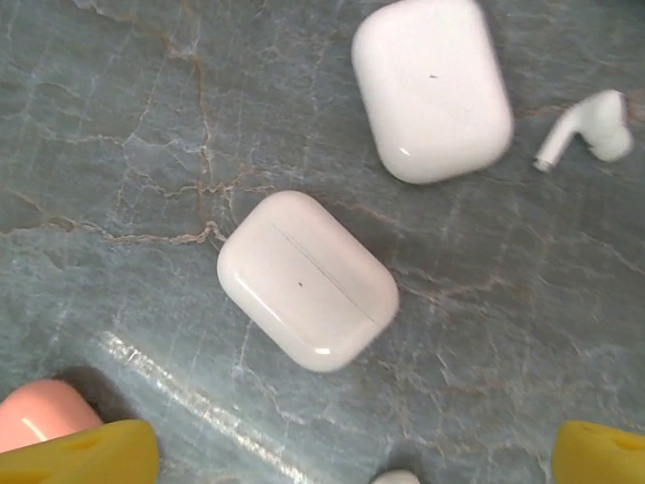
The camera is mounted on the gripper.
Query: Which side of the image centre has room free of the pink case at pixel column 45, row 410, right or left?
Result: Right
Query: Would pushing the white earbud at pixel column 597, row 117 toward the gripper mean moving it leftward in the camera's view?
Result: Yes
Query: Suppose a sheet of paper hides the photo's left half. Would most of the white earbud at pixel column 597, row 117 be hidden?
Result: No
